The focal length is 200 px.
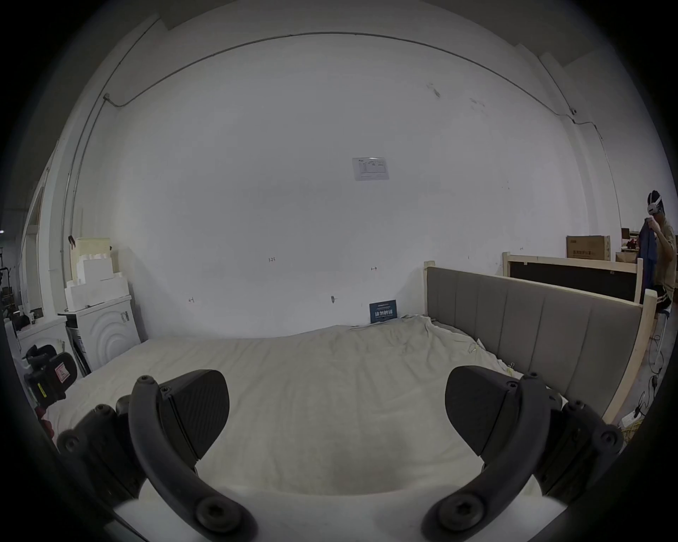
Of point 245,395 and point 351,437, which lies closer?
point 351,437

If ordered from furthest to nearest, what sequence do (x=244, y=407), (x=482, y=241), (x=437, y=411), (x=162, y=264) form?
(x=482, y=241)
(x=162, y=264)
(x=244, y=407)
(x=437, y=411)

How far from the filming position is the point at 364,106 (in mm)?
1110

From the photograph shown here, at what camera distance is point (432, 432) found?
357 millimetres

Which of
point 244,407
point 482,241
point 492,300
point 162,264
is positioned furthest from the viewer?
point 482,241

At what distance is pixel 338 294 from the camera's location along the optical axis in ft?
3.978

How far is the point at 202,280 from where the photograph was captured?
1132mm

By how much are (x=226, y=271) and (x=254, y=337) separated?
462mm

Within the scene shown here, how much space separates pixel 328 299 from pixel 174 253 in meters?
1.130

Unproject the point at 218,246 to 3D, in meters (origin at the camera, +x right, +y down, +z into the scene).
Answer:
(-0.768, -0.160, 1.125)

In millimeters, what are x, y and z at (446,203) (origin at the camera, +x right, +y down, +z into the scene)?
(749, -477, 1223)

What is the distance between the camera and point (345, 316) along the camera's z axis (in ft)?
4.023

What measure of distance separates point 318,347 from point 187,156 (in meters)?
1.594

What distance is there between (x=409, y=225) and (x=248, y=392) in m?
1.236

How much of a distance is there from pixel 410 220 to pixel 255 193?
99.6 cm

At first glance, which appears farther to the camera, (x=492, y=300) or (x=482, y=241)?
(x=482, y=241)

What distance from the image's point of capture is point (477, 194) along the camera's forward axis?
1239 mm

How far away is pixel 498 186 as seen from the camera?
1.250m

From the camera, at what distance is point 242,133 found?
1.062 metres

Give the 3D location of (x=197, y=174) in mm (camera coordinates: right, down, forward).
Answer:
(-990, -679, 1060)

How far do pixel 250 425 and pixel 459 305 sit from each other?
934 mm

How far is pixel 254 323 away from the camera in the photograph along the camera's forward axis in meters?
1.180

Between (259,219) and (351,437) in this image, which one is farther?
(259,219)
